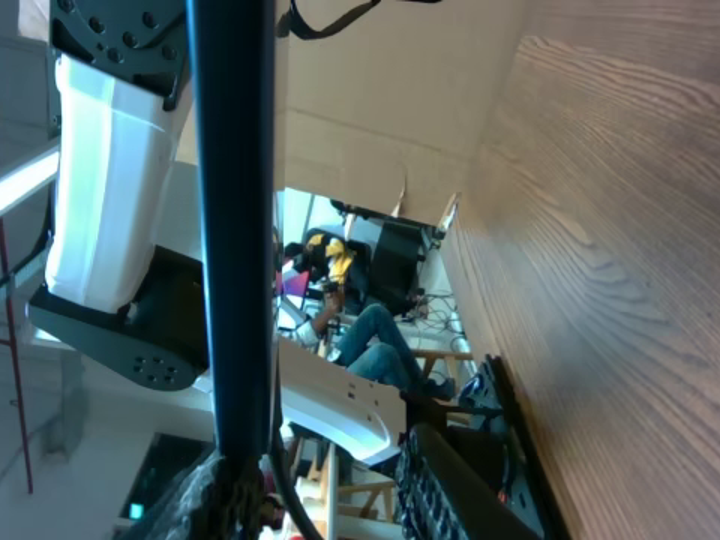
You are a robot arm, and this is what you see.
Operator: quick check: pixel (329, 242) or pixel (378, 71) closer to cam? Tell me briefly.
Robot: That's pixel (378, 71).
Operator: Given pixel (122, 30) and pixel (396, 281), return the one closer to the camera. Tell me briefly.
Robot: Pixel (122, 30), I think.
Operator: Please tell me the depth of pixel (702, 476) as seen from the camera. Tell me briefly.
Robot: Roughly 0.322 meters.
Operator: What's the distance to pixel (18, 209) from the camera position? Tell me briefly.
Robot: I'd say 3.096 meters.
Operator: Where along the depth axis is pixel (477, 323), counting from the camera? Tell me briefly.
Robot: About 0.741 meters.
